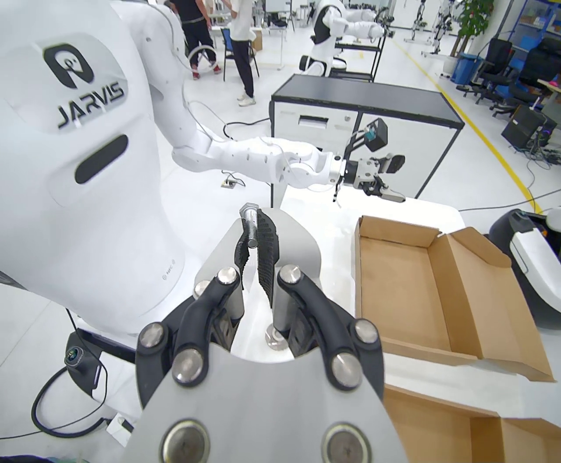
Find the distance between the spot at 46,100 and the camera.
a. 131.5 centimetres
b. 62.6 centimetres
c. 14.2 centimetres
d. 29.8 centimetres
c. 14.2 centimetres
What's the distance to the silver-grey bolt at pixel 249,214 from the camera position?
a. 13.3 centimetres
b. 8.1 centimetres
a. 13.3 centimetres
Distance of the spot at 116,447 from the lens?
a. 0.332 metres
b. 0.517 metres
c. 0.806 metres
c. 0.806 metres
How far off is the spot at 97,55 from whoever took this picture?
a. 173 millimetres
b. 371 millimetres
a. 173 millimetres
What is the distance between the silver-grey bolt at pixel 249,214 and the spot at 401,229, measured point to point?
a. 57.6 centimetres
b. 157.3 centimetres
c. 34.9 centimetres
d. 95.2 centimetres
a. 57.6 centimetres
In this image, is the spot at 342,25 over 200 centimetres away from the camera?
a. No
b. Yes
a. No
